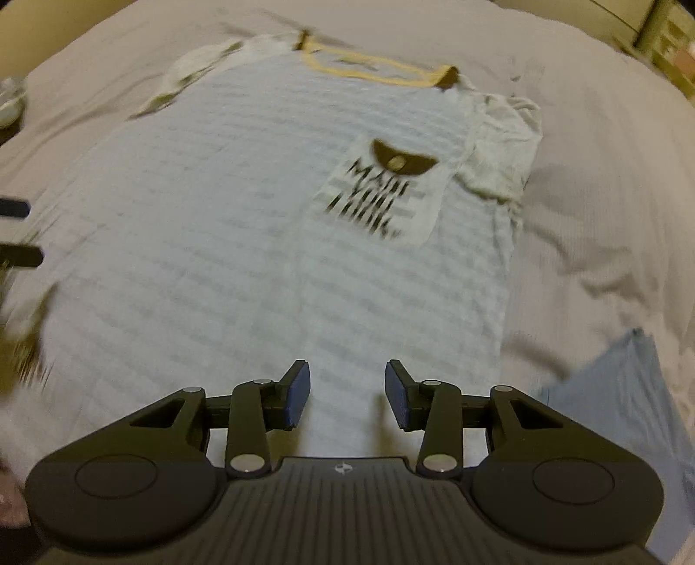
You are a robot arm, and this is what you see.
**What depth would a depth sensor at the camera report for pixel (412, 424)?**
About 96 mm.

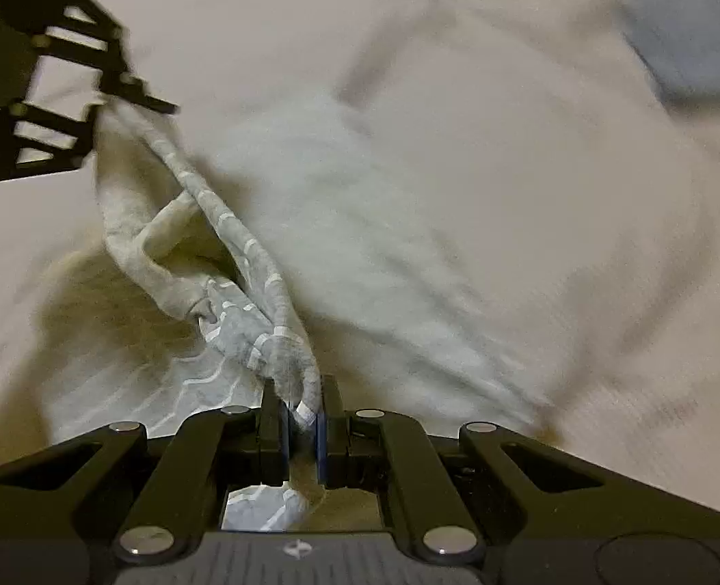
**What depth would a depth sensor at the camera report for pixel (476, 224)?**
About 271 mm.

